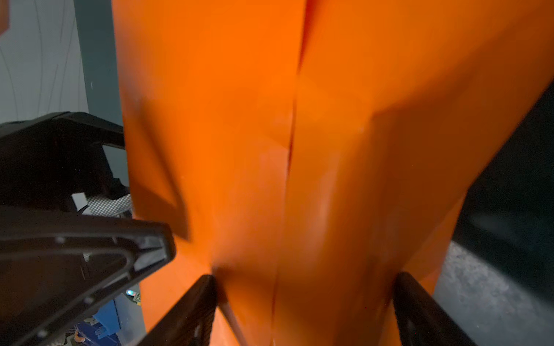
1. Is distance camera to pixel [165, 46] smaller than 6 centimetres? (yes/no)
no
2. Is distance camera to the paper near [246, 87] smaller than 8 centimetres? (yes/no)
yes
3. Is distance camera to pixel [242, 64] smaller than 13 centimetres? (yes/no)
yes
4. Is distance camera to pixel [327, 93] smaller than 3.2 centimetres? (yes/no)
no
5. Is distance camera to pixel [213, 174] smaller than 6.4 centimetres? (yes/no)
no
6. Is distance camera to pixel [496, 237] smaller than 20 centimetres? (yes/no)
yes
